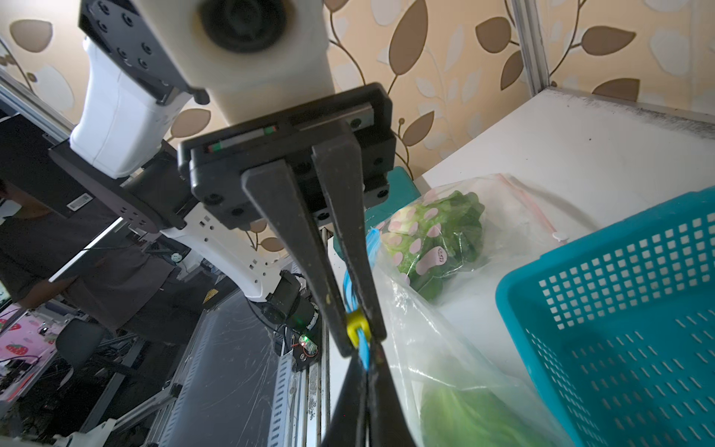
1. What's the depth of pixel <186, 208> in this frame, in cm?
36.5
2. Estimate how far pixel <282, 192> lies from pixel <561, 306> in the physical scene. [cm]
32.9
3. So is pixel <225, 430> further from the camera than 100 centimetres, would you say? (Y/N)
N
